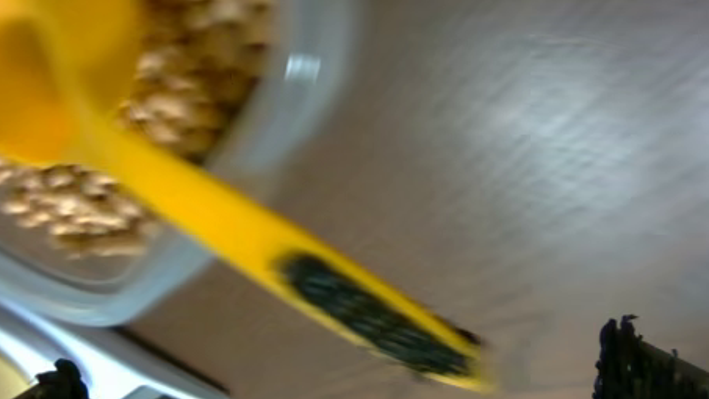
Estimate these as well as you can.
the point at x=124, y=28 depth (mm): 99
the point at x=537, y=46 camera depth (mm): 142
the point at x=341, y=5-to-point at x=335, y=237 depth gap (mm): 64
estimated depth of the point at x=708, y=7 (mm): 127
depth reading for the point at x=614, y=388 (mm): 84
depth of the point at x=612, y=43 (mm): 137
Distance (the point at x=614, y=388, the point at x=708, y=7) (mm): 97
